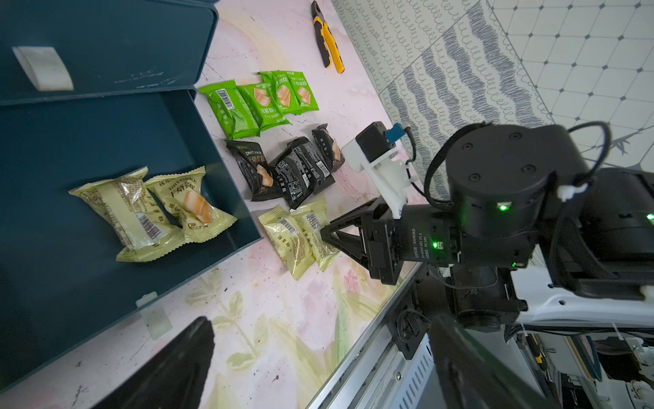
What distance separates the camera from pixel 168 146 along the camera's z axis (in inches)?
9.73

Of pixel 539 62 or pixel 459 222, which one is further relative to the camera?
pixel 539 62

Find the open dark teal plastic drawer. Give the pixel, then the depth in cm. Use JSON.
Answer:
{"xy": [106, 141], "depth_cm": 21.6}

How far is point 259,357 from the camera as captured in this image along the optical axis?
0.237m

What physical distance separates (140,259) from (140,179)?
2.63 inches

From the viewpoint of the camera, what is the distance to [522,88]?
477mm

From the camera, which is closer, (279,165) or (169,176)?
(169,176)

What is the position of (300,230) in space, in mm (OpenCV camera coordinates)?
(-29, 37, 296)

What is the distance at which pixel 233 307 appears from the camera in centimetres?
23.7

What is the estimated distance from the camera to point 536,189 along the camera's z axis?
14.2 centimetres

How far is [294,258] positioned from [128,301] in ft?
0.506

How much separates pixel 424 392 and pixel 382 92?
0.663 m

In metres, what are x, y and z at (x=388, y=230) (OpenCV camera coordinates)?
(0.069, 0.031, 0.238)

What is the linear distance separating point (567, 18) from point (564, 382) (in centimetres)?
92.4

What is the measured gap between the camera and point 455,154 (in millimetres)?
172

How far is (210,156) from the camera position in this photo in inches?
9.07

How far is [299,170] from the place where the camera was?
30.6 centimetres

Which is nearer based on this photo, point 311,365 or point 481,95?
point 311,365
